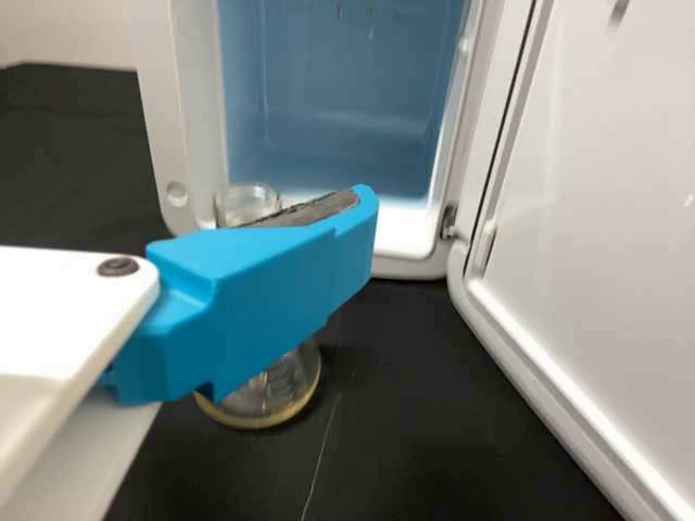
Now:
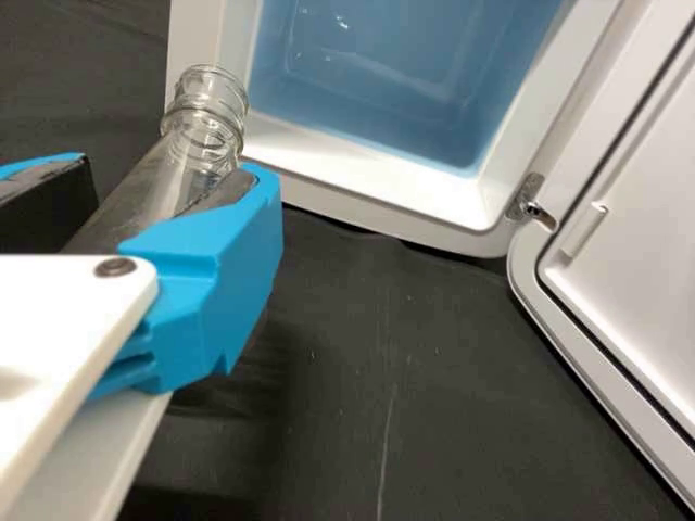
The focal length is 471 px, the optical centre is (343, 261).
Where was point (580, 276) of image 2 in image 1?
[491, 285]
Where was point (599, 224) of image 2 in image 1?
[494, 238]
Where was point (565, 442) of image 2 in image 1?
[491, 421]
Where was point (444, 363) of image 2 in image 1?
[386, 371]
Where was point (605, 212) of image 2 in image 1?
[496, 227]
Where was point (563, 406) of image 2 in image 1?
[494, 392]
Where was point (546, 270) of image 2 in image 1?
[469, 283]
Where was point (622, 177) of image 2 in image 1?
[500, 196]
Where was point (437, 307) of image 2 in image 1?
[384, 328]
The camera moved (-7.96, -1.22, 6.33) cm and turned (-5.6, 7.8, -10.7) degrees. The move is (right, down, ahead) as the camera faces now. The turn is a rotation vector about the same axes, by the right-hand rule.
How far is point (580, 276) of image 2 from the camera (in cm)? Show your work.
Match in image 1: (491, 285)
Lens distortion: small
With the camera's turn undone = (491, 285) rotated by (5.6, -7.8, 10.7) degrees = (421, 259)
Shift in x = 421 - 580 = -159 px
Pixels from centre = 421 - 343 = 78 px
Depth = (focal length * move right - pixels from centre * move ahead) / shift = (471 * (-7.96) - 78 * 6.33) / (-159) = (-3749.16 - 493.74) / (-159) = -4242.9 / (-159) = 26.7 cm
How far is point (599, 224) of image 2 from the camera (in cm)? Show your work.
Match in image 1: (494, 238)
Lens distortion: small
With the camera's turn undone = (494, 238) rotated by (5.6, -7.8, 10.7) degrees = (433, 215)
Shift in x = 433 - 599 = -166 px
Pixels from centre = 433 - 343 = 90 px
Depth = (focal length * move right - pixels from centre * move ahead) / shift = (471 * (-7.96) - 90 * 6.33) / (-166) = (-3749.16 - 569.7) / (-166) = -4318.86 / (-166) = 26.0 cm
